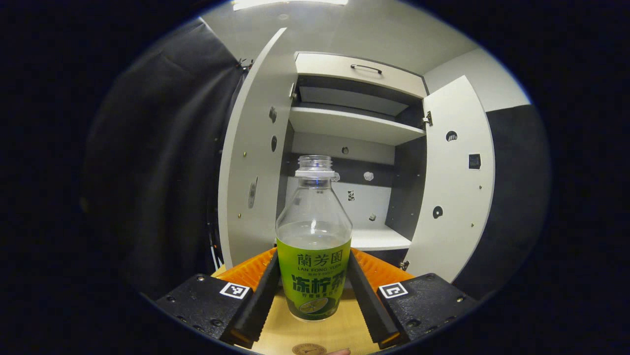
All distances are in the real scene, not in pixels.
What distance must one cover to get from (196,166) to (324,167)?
0.71m

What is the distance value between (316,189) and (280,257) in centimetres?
6.8

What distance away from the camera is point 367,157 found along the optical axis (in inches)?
26.25

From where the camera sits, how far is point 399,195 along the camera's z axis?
0.58m

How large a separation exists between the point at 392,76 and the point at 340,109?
0.31 metres

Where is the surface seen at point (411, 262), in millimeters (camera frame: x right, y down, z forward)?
(311, 300, 368)

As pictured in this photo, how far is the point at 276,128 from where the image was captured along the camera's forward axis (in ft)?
1.09

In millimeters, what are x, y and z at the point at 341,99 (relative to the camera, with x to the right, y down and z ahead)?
(114, -391, 585)

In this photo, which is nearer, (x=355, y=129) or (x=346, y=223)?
(x=346, y=223)

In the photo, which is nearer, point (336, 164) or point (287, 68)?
point (287, 68)

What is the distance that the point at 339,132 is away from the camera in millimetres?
615

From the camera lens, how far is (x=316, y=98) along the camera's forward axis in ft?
1.97

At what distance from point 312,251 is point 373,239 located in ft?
1.57

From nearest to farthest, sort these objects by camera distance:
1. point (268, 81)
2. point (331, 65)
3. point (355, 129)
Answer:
point (268, 81), point (331, 65), point (355, 129)

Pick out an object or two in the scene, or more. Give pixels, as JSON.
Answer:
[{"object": "small round disc", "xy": [309, 349]}, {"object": "clear plastic bottle", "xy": [314, 241]}]

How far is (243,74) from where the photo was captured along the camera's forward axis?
2.365 ft

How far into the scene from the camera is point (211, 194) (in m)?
0.70

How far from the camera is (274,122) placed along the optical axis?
1.030ft
